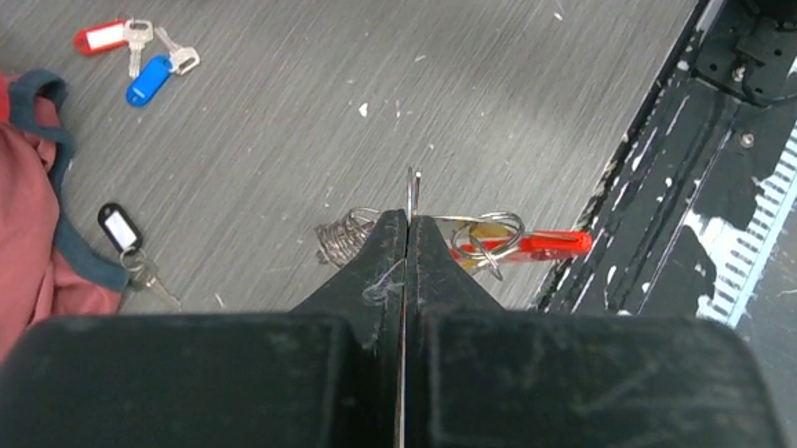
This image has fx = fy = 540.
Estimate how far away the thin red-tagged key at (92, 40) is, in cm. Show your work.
Actual span ≈ 4.0 cm
Edges: (75, 46), (123, 32)
Apparent span = √((123 - 75)² + (46 - 32)²) = 50 px
Distance from the camera = focal length · actual span / apparent span = 540 · 4.0 / 50 = 43.2 cm
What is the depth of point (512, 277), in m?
0.41
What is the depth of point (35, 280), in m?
0.38
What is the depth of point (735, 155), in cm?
42.6
